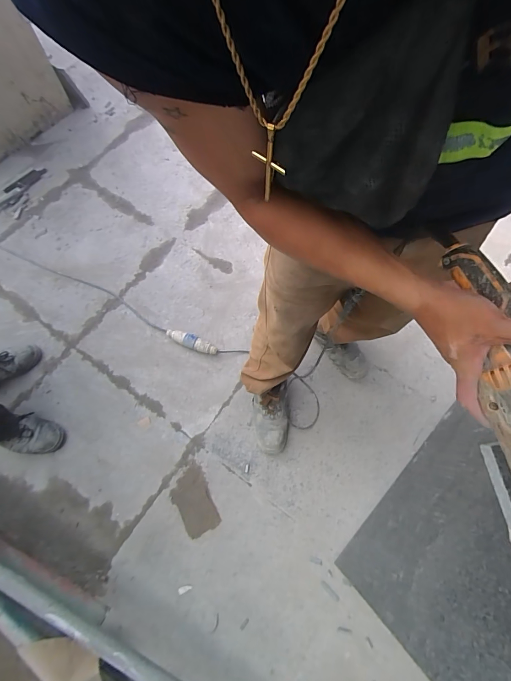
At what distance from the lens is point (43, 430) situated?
3.484ft

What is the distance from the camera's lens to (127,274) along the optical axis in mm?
1273

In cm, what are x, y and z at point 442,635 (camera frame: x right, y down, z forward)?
(31.9, 50.4, 54.8)

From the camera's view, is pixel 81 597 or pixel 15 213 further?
pixel 15 213

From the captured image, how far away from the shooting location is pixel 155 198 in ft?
4.520

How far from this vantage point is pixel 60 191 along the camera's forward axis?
1.362 meters

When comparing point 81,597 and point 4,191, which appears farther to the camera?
point 4,191

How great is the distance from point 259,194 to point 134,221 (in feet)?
3.918

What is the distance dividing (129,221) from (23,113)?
60.2cm

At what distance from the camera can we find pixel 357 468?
3.410 feet

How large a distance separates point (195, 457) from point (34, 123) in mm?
1536

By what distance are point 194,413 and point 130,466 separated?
260 mm

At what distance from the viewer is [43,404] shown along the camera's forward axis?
1119 mm

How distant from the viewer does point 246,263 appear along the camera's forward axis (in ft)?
4.296

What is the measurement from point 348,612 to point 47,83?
2.199m

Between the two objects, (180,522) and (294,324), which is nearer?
(294,324)

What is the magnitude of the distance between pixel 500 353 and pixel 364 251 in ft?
0.529

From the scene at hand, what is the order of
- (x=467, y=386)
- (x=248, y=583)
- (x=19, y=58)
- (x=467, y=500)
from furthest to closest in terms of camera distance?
(x=19, y=58), (x=248, y=583), (x=467, y=500), (x=467, y=386)

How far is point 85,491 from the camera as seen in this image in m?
1.027

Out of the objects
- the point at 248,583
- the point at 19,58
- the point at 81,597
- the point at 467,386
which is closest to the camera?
the point at 467,386

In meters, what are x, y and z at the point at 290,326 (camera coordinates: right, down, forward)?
(0.071, -0.028, 0.646)

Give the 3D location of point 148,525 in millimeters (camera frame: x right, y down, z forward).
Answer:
(-332, 572, 993)

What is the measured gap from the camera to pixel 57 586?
821 millimetres
